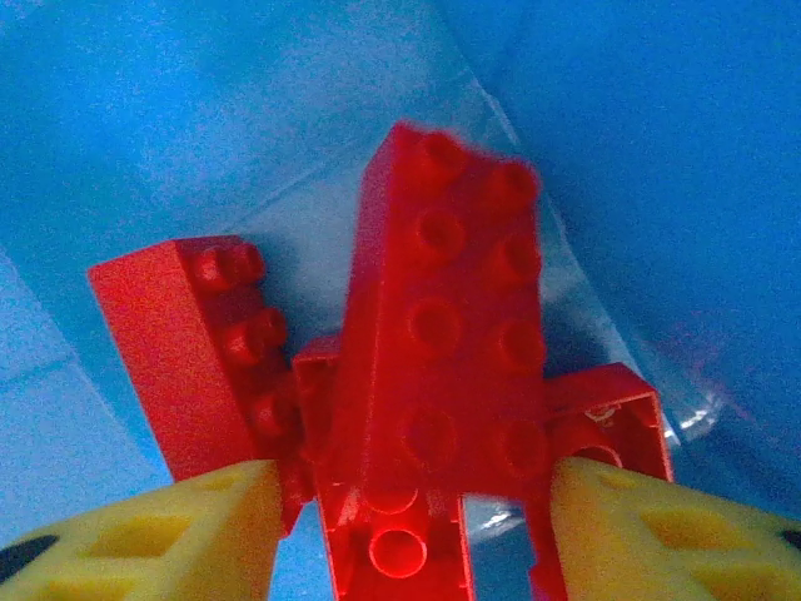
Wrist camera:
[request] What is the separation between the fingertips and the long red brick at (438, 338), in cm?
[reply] 3.6 centimeters
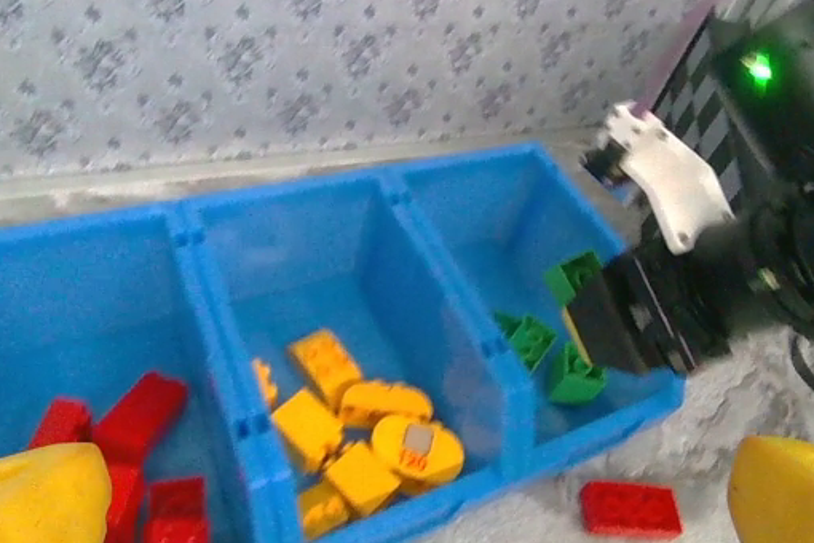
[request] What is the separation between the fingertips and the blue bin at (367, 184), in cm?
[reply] 38.5 centimeters
